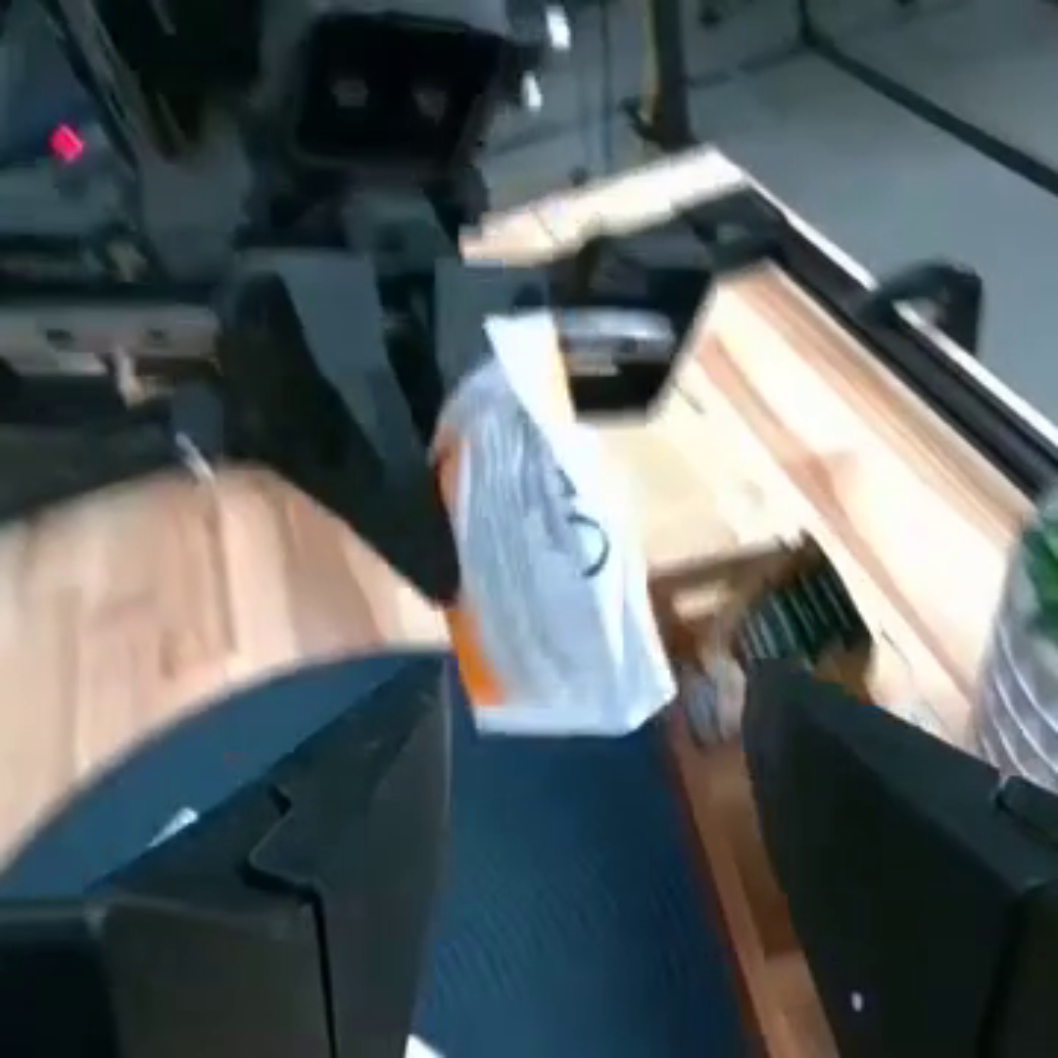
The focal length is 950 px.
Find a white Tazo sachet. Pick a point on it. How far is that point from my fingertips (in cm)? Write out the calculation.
Where the fingertips would meet: pixel (611, 694), depth ≈ 10.9 cm
White Tazo sachet: pixel (553, 618), depth ≈ 15.4 cm
Ahead = object depth − fingertip depth = 15.4 − 10.9 = 4.5 cm
Right of the fingertips ≈ -0.5 cm
Down from the fingertips ≈ -0.5 cm
Straight-line distance = √(ahead² + right² + down²) = √(4.5² + (-0.5)² + (-0.5)²) = 4.6 cm
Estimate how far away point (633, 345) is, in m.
0.263
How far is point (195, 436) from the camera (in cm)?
61.6
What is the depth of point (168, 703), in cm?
48.5
